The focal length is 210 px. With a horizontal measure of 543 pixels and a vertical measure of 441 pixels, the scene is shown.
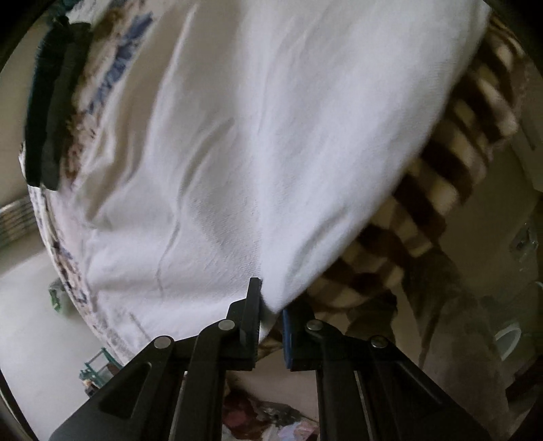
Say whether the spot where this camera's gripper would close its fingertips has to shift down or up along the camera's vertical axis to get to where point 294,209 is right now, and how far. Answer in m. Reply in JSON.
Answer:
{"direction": "up", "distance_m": 0.046}

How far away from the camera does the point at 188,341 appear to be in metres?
0.07

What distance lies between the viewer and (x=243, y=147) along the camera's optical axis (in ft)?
0.40

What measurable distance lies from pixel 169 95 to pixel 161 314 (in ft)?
0.63

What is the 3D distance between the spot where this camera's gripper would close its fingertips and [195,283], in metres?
0.06

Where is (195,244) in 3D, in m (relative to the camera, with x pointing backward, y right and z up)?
(-0.141, -0.052, -0.010)

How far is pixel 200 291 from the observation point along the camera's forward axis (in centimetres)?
14.7

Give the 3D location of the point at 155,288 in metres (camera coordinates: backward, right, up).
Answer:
(-0.166, -0.104, -0.053)

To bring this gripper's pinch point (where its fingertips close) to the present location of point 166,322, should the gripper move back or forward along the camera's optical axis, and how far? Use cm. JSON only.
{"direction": "forward", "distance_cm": 3.4}

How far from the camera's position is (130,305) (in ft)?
0.60

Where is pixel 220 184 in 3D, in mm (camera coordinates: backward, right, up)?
(-129, -32, 29)

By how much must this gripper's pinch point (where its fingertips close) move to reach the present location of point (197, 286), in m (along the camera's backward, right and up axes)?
(-0.018, -0.056, -0.006)

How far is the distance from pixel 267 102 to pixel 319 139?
0.131 feet

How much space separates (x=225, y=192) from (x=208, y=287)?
0.07m

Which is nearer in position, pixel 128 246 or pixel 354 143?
pixel 354 143

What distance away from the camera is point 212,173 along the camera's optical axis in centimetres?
12.9

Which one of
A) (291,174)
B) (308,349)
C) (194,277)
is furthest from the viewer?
(194,277)

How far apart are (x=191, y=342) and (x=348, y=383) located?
0.06 m

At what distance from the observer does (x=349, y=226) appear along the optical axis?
8.6cm

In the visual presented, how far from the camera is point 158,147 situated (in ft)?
0.44

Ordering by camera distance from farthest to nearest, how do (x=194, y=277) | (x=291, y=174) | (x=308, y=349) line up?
(x=194, y=277) > (x=291, y=174) > (x=308, y=349)

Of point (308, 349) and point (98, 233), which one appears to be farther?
point (98, 233)

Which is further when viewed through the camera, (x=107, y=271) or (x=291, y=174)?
(x=107, y=271)

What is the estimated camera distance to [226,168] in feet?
0.41

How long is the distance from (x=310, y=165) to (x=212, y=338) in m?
0.09

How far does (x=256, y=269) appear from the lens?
0.13 meters

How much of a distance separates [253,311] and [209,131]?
0.11 metres
